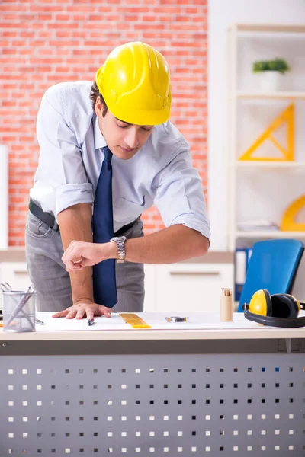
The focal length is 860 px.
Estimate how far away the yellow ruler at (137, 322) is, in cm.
249.5
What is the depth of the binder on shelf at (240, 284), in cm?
496.3
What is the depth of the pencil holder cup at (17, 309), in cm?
230.5
